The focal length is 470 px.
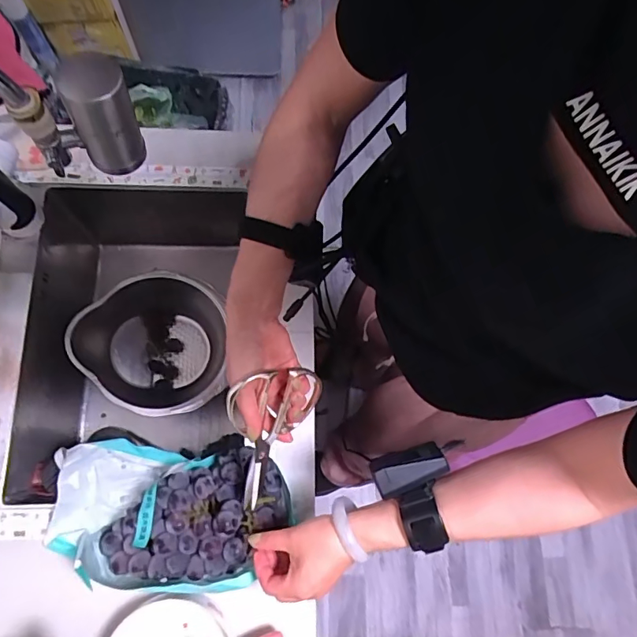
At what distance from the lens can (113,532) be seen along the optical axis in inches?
21.11

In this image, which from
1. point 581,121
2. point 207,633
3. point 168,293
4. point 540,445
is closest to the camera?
point 581,121

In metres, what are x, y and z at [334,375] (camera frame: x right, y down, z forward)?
(0.047, 0.166, 1.374)

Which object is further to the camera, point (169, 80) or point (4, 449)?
point (169, 80)

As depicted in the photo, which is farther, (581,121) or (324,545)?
(324,545)

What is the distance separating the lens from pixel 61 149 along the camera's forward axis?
0.46 meters

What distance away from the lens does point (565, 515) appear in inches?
15.09

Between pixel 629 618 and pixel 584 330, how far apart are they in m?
1.51

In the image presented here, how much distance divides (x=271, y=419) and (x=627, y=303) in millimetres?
366

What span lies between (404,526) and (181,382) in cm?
51.2

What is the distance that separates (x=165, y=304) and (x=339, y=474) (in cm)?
67.4

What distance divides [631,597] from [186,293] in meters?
1.49

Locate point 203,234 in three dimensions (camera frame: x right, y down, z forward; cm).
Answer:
(-20.5, -15.0, 84.6)

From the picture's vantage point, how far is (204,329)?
0.85m

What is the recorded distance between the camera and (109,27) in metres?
1.22

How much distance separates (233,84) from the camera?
4.937 ft

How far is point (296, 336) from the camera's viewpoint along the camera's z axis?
0.70 meters

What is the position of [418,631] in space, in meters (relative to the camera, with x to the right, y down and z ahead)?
(0.268, 0.839, 1.270)

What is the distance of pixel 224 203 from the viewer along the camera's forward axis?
760 mm

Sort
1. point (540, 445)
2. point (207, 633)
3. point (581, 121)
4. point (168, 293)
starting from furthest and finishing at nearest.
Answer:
1. point (168, 293)
2. point (207, 633)
3. point (540, 445)
4. point (581, 121)

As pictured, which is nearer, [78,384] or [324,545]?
[324,545]

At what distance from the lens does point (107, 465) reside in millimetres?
607

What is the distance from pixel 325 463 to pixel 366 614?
0.43 meters
